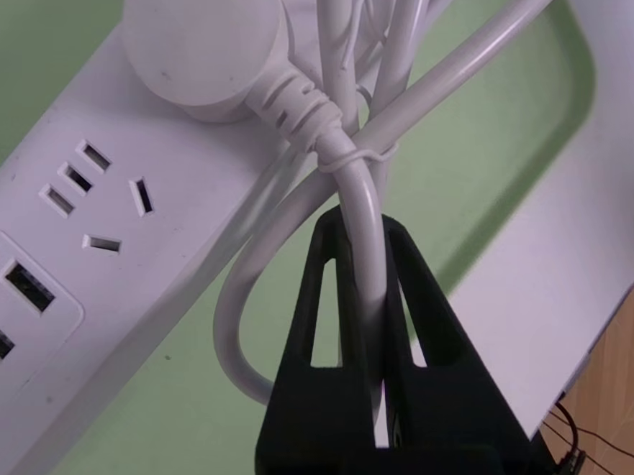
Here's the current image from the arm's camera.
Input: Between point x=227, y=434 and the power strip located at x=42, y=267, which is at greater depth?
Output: Point x=227, y=434.
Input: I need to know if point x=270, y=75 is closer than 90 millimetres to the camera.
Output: No.
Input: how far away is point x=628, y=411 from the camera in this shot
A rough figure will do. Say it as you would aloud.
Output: One thousand three hundred thirty-six millimetres.
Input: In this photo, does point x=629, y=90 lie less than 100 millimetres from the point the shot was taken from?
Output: No.
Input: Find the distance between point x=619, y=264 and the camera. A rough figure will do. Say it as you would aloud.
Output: Three hundred thirty-four millimetres.
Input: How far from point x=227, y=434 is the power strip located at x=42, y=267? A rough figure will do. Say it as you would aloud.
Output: One hundred fifteen millimetres.
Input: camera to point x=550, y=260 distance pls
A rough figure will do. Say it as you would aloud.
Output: Two hundred ninety-nine millimetres.
